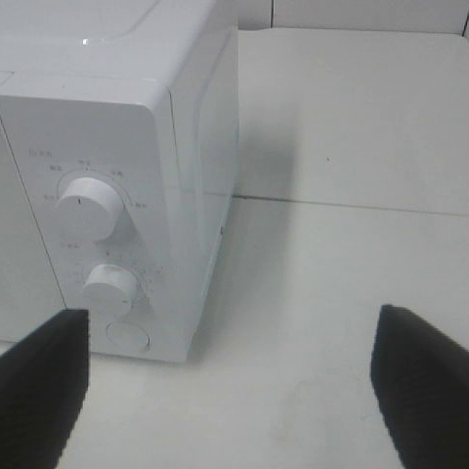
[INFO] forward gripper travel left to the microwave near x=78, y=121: 17.9cm
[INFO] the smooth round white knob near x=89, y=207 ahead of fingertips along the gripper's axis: 17.7cm
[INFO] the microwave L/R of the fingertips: left
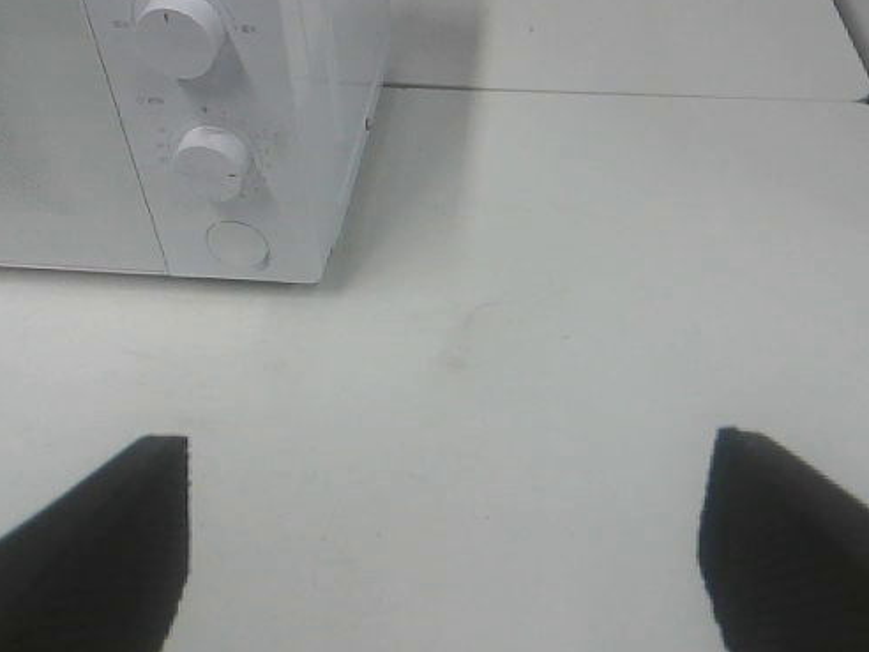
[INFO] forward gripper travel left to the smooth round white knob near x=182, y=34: 31.5cm
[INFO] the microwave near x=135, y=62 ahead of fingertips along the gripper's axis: 34.3cm
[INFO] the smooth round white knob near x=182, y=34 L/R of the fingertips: left
